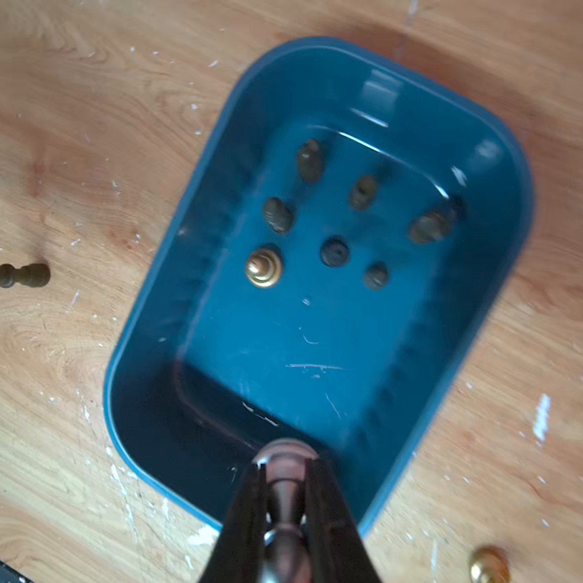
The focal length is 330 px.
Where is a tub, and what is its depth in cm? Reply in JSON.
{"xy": [287, 342], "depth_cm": 24.1}
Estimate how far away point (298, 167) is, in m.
0.21
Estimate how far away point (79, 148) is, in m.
0.26
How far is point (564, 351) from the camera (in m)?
0.22
